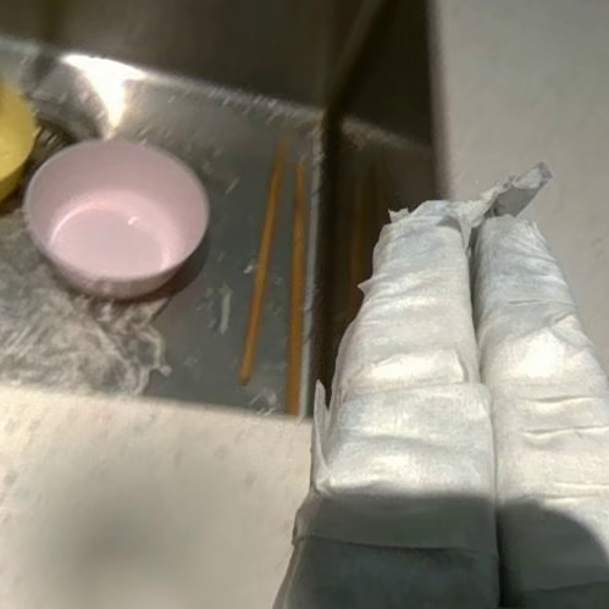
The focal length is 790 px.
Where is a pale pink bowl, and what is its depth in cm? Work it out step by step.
Position in the image: (114, 197)
Edge pixels: (56, 153), (174, 271)
Span in pixels = √((174 − 56)² + (271 − 153)²) = 167 px
Physical span ≈ 11.9 cm
Depth = focal length × physical span ÷ span in pixels = 790 × 11.9 ÷ 167 = 56.3 cm
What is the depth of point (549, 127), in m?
0.47
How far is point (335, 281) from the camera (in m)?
0.60
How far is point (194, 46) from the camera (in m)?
0.66
